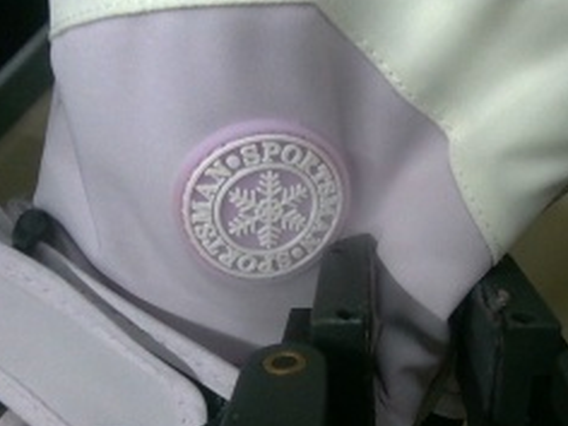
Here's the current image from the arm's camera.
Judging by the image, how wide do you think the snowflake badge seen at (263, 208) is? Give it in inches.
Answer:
0.9 inches
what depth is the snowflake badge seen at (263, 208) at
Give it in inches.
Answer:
3.1 inches
